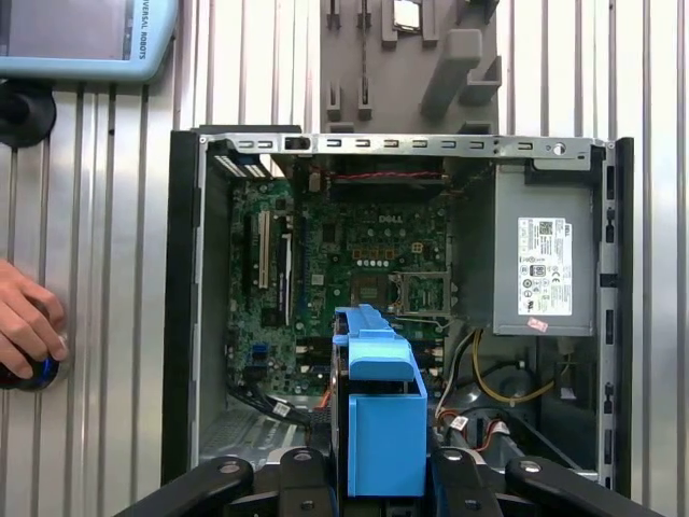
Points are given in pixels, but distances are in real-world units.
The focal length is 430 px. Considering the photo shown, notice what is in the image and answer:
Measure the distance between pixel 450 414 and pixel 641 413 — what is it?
237mm

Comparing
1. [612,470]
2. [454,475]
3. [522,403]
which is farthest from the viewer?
[522,403]

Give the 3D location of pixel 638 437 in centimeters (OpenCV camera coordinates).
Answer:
(34.6, 20.3, 49.1)

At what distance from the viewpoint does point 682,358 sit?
1.613 feet

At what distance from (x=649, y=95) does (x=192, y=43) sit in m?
0.552

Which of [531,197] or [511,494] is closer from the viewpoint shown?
[511,494]

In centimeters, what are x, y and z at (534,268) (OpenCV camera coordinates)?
(15.3, 0.4, 33.9)

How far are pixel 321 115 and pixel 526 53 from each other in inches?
10.12

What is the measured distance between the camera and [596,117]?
50.1 cm

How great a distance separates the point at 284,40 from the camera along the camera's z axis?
51.3 centimetres

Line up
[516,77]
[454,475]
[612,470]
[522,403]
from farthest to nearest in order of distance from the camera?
[516,77] > [522,403] > [612,470] > [454,475]

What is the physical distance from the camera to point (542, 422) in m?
0.459

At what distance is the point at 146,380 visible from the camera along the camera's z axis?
0.506 m

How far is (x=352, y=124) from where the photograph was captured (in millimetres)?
460

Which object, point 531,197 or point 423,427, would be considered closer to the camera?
point 423,427

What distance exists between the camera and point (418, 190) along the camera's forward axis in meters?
0.368

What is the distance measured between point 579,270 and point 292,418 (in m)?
0.290

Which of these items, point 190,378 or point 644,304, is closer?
point 190,378

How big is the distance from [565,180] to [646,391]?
0.318m

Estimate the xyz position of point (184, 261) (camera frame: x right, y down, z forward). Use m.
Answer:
(-0.122, -0.002, 0.331)

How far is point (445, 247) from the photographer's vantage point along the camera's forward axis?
480 mm

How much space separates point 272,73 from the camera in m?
0.513

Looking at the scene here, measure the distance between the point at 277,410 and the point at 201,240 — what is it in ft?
0.603
